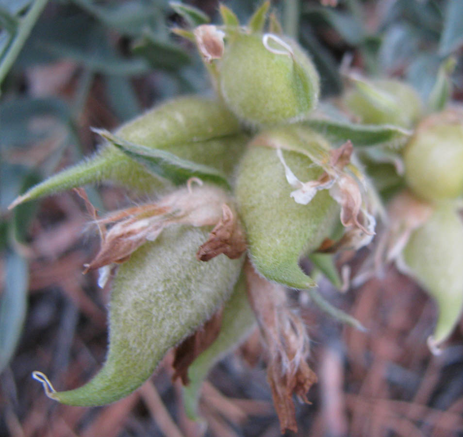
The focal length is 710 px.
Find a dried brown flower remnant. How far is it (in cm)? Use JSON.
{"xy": [281, 345], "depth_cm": 6.1}
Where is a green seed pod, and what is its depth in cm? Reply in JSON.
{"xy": [163, 133], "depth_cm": 6.3}
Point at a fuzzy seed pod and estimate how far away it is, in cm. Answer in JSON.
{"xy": [154, 311], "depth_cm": 5.6}
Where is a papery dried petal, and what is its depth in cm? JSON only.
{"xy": [224, 238], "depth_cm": 5.6}
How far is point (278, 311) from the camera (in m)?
0.061
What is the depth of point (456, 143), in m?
0.074
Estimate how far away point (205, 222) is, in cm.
5.9
